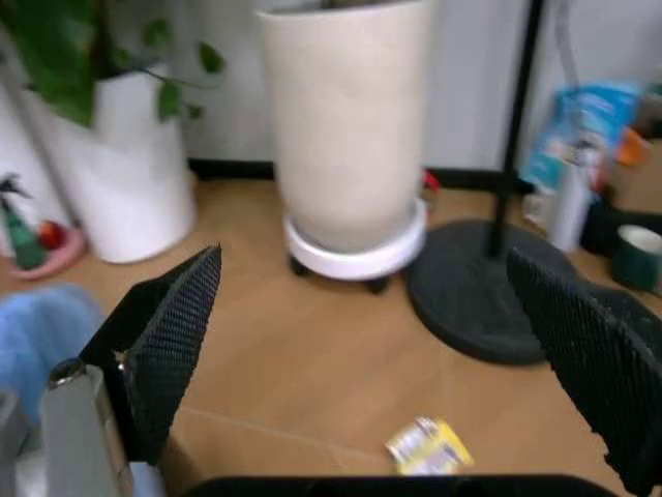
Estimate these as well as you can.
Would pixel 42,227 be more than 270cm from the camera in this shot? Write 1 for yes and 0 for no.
0
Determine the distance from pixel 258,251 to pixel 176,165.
34.8cm.
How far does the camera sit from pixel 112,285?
102.0cm.
